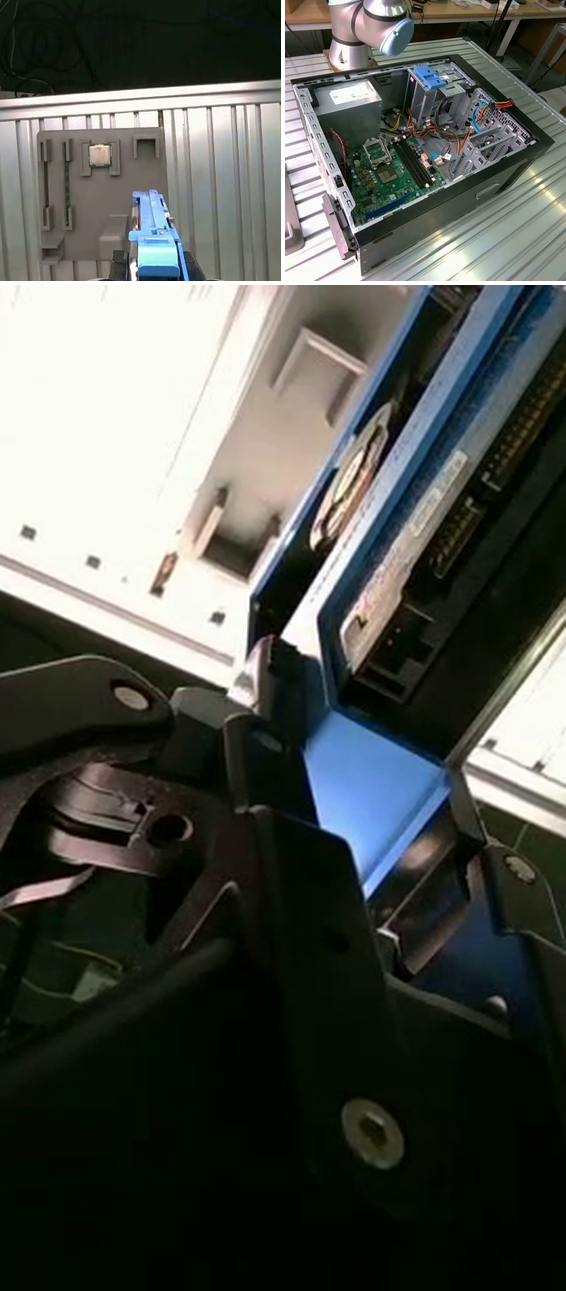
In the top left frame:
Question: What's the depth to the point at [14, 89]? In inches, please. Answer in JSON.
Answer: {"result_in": 53.1}

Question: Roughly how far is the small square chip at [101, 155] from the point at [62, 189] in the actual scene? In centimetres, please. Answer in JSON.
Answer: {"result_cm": 8.7}

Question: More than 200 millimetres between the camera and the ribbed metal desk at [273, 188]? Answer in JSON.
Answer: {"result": true}

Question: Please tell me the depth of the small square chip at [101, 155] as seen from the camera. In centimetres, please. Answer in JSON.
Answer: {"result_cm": 48.6}

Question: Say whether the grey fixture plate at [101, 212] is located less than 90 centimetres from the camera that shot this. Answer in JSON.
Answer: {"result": true}

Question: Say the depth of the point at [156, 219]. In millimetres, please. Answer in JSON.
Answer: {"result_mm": 169}

